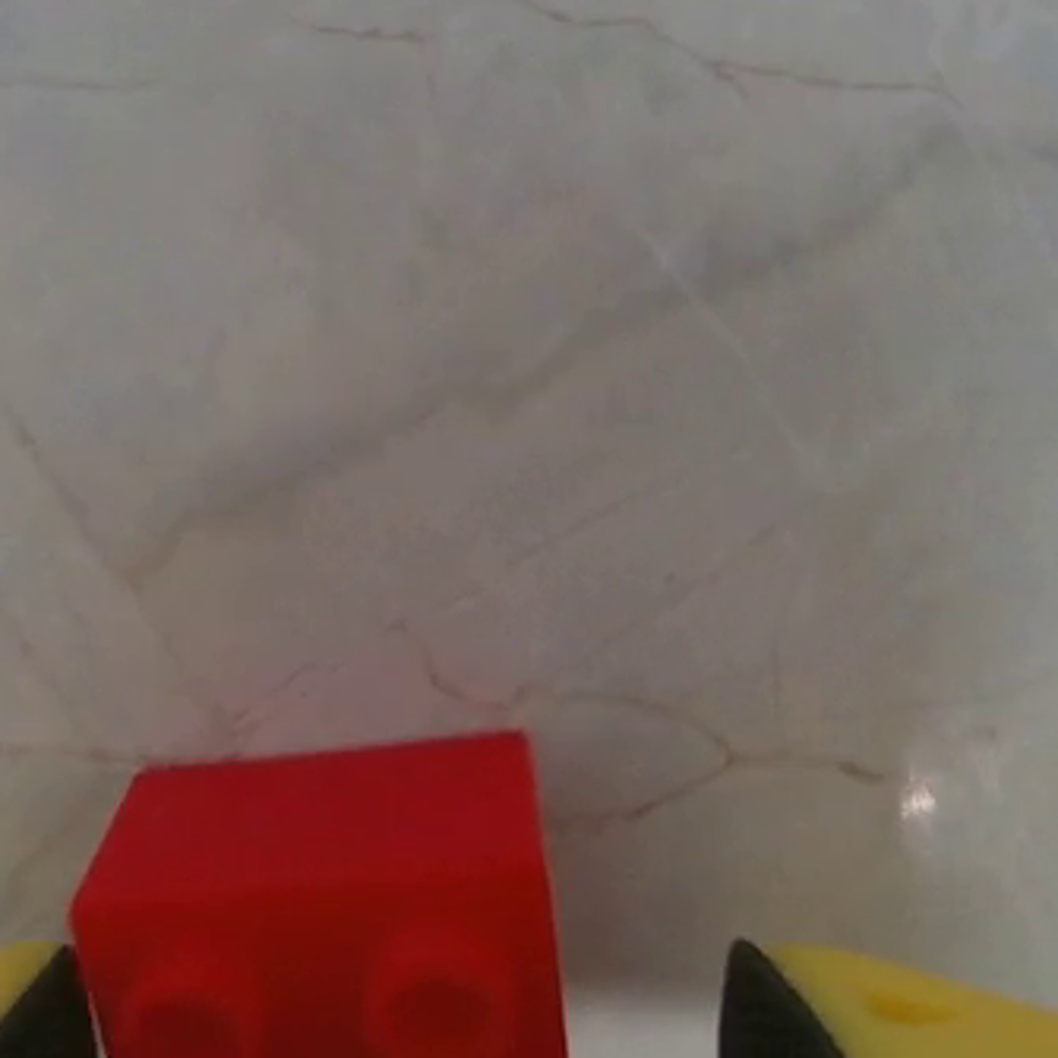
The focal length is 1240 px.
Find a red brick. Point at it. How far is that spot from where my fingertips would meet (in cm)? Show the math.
Where the fingertips would meet: at (409, 1010), depth ≈ 9.3 cm
Red brick: at (336, 996), depth ≈ 8.1 cm
Forward = object depth - fingertip depth = 8.1 - 9.3 = -1.2 cm
Right of the fingertips ≈ -0.5 cm
Down from the fingertips ≈ -0.5 cm
Straight-line distance = sqrt(forward^2 + right^2 + down^2) = sqrt((-1.2)^2 + (-0.5)^2 + (-0.5)^2) = 1.4 cm
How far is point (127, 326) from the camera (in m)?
0.088
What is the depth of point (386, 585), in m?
0.093
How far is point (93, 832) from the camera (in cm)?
10.0
